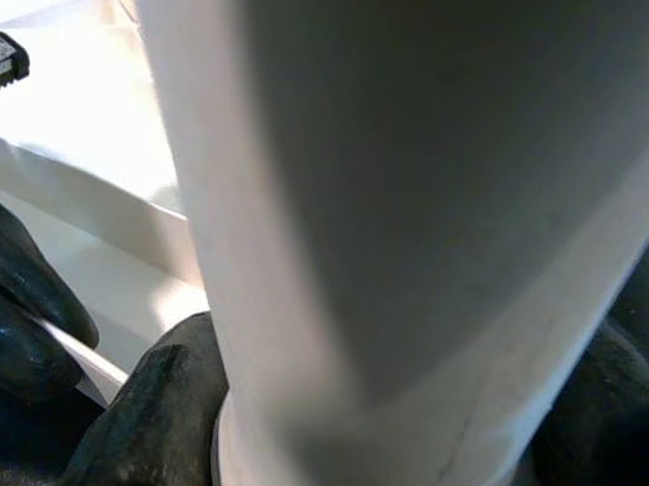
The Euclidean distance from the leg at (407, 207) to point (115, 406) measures 43 mm.
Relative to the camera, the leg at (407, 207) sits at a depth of 53 mm.
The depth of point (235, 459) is 63 mm.
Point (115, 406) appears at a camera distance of 61 mm.
